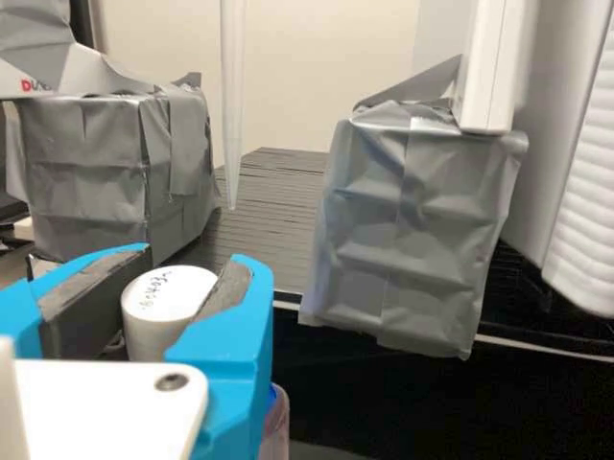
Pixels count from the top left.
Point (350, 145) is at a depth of 20.0 cm.
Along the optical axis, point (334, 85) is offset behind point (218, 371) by 81.0 cm.
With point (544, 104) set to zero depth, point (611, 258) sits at -4.5 cm.
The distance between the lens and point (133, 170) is 26.0 cm.
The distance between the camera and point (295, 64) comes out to 88.9 cm.
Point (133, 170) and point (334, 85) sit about 69.7 cm from each other.
